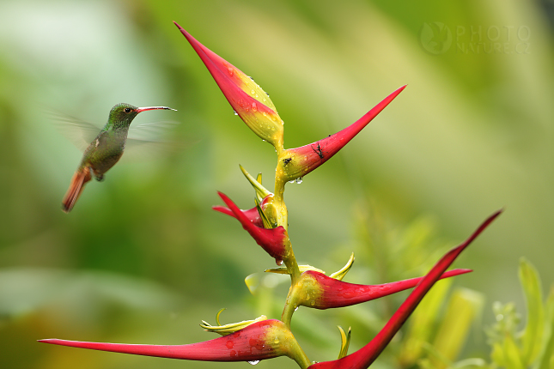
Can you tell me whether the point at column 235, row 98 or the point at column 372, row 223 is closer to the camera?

The point at column 235, row 98.

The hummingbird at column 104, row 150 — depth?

About 42.3 cm.

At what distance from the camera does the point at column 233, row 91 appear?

About 25.8 cm.

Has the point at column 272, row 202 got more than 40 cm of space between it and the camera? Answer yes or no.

No.

